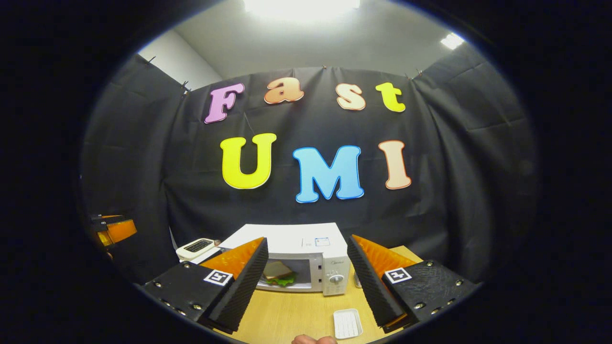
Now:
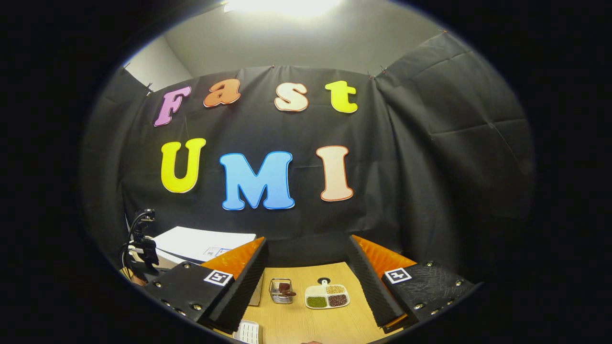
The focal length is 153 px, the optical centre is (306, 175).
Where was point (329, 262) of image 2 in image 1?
[391, 246]
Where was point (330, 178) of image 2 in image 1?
[392, 169]
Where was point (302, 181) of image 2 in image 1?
[368, 172]
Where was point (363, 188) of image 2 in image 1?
[417, 177]
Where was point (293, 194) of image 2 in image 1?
[362, 184]
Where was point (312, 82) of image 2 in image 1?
[363, 83]
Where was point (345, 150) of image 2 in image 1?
[402, 144]
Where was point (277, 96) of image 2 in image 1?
[338, 96]
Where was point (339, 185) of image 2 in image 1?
[400, 175]
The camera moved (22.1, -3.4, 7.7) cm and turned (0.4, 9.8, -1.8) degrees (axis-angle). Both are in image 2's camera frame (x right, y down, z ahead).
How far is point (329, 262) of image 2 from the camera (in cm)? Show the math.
In image 1: (391, 246)
Lens distortion: too large to triangulate
Depth ≈ 68.9 cm
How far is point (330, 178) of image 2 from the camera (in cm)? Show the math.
In image 1: (392, 169)
Lens distortion: too large to triangulate
Depth ≈ 73.4 cm
